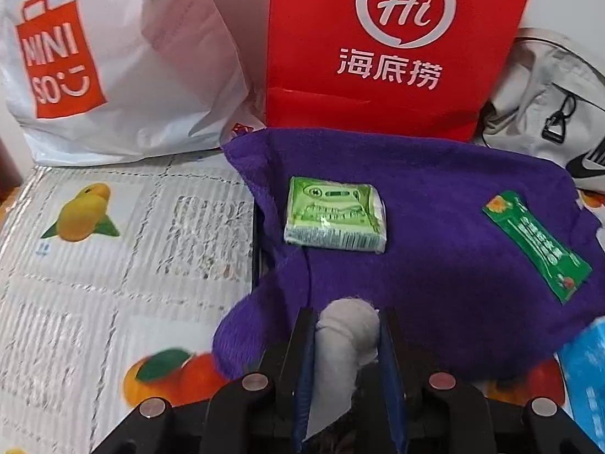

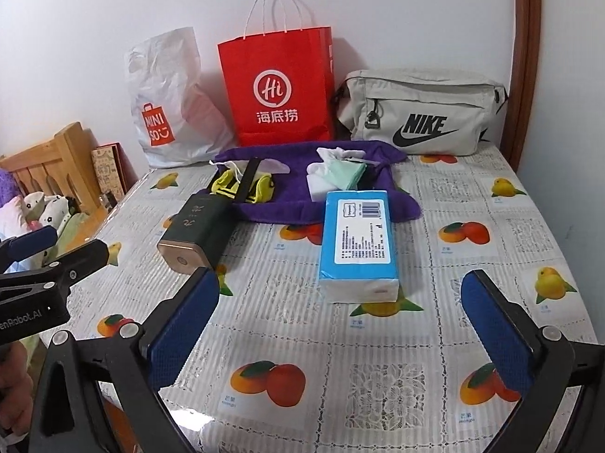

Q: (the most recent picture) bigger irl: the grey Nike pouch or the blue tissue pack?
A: grey Nike pouch
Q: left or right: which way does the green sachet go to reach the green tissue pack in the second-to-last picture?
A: left
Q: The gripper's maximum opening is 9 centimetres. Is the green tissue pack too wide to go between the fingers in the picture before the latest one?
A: no
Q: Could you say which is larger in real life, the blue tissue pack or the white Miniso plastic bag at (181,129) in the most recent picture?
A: white Miniso plastic bag
